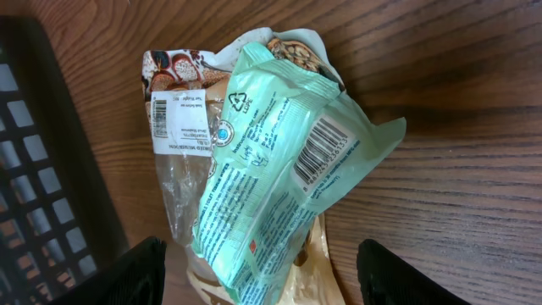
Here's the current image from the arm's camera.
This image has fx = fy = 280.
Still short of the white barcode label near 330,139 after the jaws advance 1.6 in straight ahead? no
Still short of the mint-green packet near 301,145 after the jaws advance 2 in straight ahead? no
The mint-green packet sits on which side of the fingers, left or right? right
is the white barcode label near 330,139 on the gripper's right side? yes
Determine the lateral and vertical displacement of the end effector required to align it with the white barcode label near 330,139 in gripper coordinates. 0.9 in to the right, 1.2 in up
